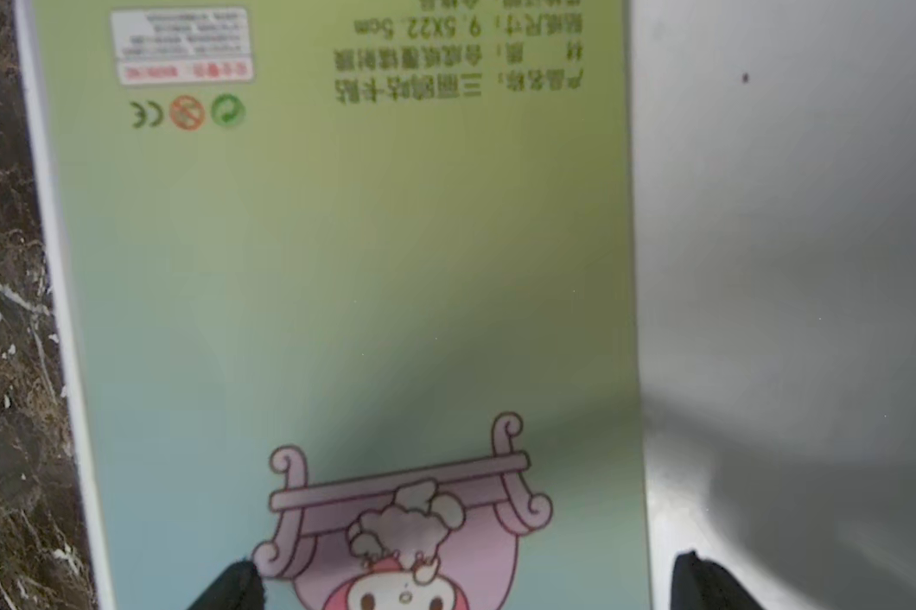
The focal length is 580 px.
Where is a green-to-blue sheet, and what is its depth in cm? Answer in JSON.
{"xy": [345, 221], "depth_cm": 9.3}
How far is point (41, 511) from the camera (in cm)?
28.8
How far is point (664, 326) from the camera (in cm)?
10.8
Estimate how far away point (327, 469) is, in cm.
9.5
